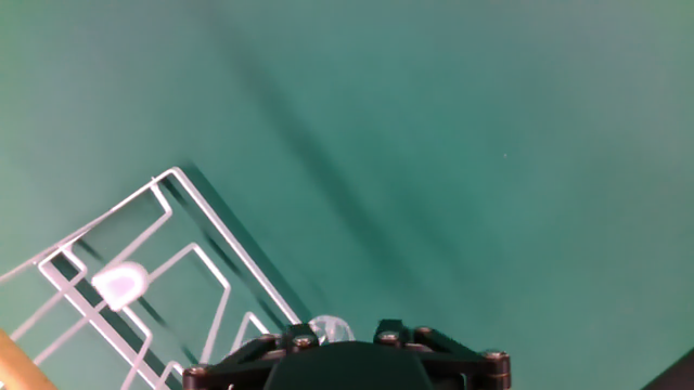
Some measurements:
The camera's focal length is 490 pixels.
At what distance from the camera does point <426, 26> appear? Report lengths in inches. 15.1 in
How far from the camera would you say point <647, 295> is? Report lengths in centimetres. 44.4 cm
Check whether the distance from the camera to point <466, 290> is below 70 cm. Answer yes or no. yes
